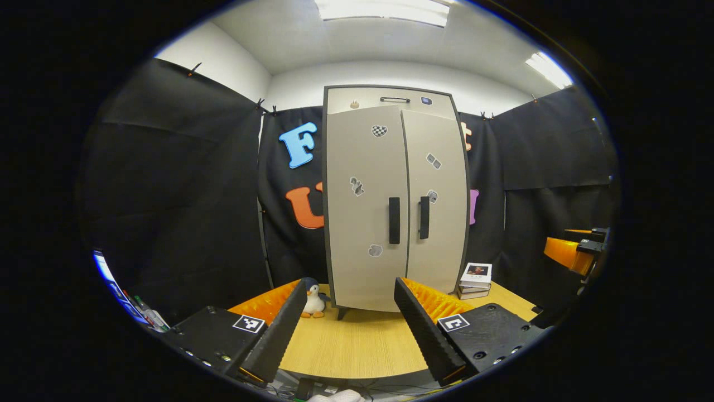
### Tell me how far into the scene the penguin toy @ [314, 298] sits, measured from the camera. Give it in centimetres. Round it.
74

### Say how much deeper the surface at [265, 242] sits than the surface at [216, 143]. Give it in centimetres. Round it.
48

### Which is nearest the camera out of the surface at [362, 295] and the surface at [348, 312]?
surface at [362, 295]

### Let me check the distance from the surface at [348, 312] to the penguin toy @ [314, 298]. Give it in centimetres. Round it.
20

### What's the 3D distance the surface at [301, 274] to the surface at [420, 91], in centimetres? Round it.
152

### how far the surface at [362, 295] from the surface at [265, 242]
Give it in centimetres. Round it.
96

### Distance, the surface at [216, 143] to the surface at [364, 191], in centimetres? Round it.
91

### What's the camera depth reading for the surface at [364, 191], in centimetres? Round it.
52

